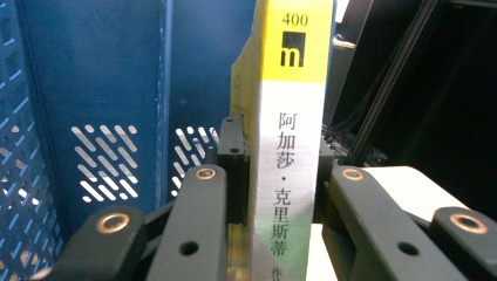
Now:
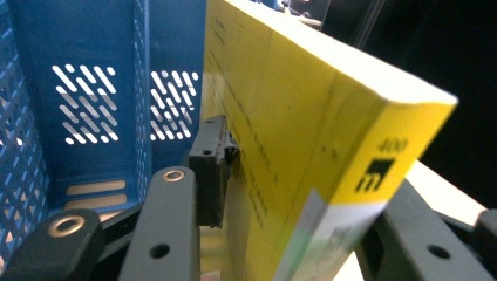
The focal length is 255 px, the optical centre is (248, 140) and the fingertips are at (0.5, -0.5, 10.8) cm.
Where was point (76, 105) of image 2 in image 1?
[95, 165]
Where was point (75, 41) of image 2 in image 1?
[96, 101]
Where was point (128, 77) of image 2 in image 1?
[150, 135]
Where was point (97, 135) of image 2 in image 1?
[116, 192]
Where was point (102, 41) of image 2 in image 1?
[124, 100]
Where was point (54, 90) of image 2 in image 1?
[72, 151]
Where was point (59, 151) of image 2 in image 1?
[75, 210]
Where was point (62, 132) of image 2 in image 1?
[79, 191]
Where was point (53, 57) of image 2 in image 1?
[72, 119]
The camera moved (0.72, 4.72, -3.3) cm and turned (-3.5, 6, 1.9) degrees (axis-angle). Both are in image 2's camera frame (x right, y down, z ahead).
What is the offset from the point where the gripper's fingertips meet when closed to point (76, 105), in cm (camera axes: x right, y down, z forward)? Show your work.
Match in image 1: (95, 165)
Lens distortion: small
Without the rotation = (95, 165) rotated by (3.5, -6, -1.9) degrees = (58, 156)
Shift in y = 156 − 105 = 51 px
Pixels from centre = 156 − 140 = 16 px
Depth = (focal length × move down − pixels from centre × move ahead) ÷ shift = (255 × 4.72 − 16 × (-3.3)) ÷ 51 = (1203.6 − (-52.8)) ÷ 51 = 1256.4 ÷ 51 = 24.6 cm
Right of the camera ≈ -16.8 cm
Down from the camera ≈ -3.4 cm
Offset = (right, down, depth) − fingertips = (-16.8, -3.4, 24.6) − (0.5, -0.5, 10.8) = (-17.3, -2.9, 13.8) cm
Would the fingertips close on that exact spot? no
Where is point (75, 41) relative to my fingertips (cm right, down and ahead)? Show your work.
Match in image 1: (96, 101)
Lens distortion: small
Without the rotation = (96, 101) rotated by (3.5, -6, -1.9) degrees = (54, 87)
Shift in y = 87 − 41 = 46 px
Pixels from centre = 87 − 140 = -53 px
Depth = (focal length × move down − pixels from centre × move ahead) ÷ shift = (255 × 4.72 − (-53) × (-3.3)) ÷ 46 = (1203.6 − 174.9) ÷ 46 = 1028.7 ÷ 46 = 22.4 cm
Right of the camera ≈ -15.3 cm
Down from the camera ≈ -8.8 cm
Offset = (right, down, depth) − fingertips = (-15.3, -8.8, 22.4) − (0.5, -0.5, 10.8) = (-15.8, -8.3, 11.6) cm
Would the fingertips close on that exact spot? no
